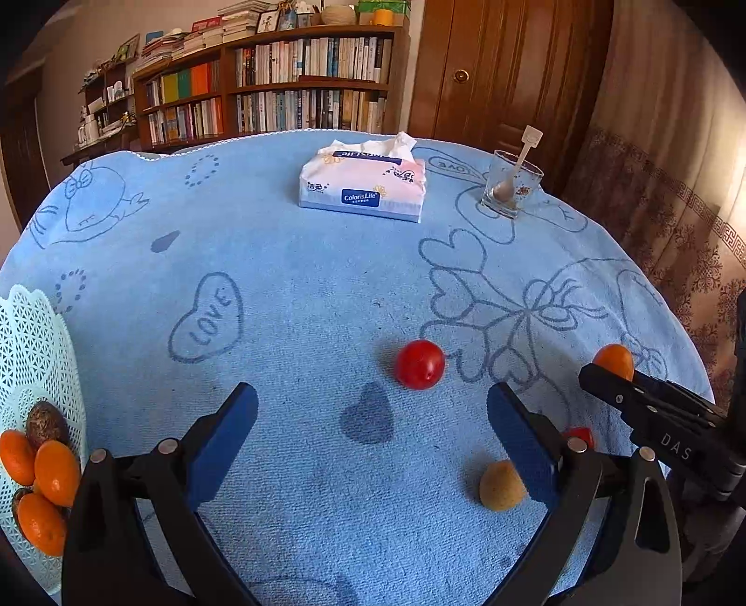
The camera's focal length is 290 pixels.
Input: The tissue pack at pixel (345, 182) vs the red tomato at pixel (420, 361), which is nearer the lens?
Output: Pretty sure it's the red tomato.
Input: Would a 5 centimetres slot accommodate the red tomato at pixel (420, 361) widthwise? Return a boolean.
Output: True
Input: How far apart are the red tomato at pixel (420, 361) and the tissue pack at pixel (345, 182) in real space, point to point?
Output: Close to 0.190 metres.
